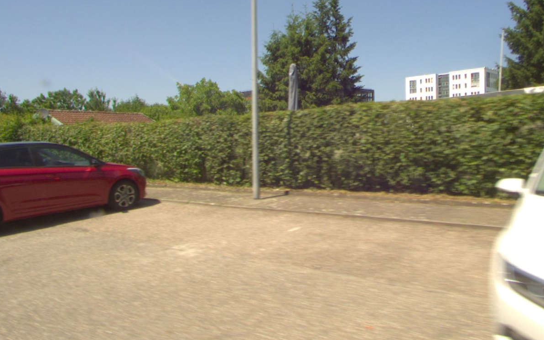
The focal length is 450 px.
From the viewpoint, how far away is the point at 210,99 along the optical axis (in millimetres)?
48015

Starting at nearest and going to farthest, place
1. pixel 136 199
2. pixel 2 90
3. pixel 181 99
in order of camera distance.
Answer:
pixel 136 199
pixel 2 90
pixel 181 99

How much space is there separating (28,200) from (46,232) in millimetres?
794

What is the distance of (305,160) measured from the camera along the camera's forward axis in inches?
412

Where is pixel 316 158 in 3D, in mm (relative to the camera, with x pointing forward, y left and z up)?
(10162, -1034, 243)

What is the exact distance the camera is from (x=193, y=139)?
41.4 ft

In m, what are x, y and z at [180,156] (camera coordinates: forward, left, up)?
(13.15, 2.56, 0.40)

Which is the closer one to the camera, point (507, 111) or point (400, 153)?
point (507, 111)

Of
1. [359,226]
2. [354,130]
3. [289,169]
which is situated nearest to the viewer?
[359,226]

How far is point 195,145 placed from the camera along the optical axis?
12.6 m

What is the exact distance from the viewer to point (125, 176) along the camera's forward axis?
9688 mm

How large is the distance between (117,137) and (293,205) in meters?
8.30

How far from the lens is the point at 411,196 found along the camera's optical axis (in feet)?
28.8

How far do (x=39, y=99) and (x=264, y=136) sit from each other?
36255 millimetres

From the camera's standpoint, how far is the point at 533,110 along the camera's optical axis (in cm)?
719

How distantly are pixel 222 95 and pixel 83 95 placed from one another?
12830 mm

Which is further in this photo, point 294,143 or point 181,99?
point 181,99

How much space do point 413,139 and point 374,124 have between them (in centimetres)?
90

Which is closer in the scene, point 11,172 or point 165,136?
point 11,172

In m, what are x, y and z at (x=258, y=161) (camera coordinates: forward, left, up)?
(9.76, 0.28, 0.19)

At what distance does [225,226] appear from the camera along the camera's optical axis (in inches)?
292

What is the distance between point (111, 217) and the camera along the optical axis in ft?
29.2

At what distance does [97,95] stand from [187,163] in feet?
104
